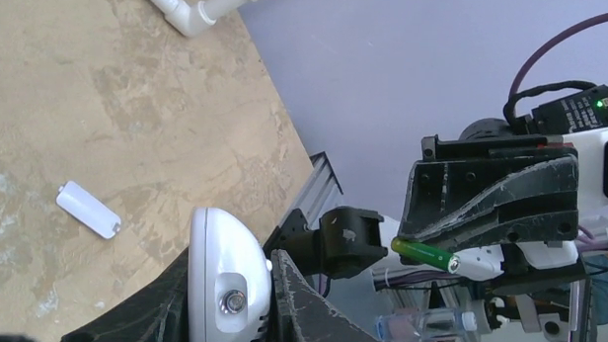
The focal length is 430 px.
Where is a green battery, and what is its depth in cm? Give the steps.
Pixel: (417, 251)
Endpoints: (392, 243), (458, 266)
Size in pixels = sqrt((458 - 392)^2 + (266 - 243)^2) = 70 px
Real size ≈ 3.9 cm
Distance = focal length * real size / size in pixels = 430 * 3.9 / 70 = 24.0 cm
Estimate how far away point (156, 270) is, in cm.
43.0
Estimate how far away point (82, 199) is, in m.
0.379
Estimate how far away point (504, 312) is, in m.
1.384
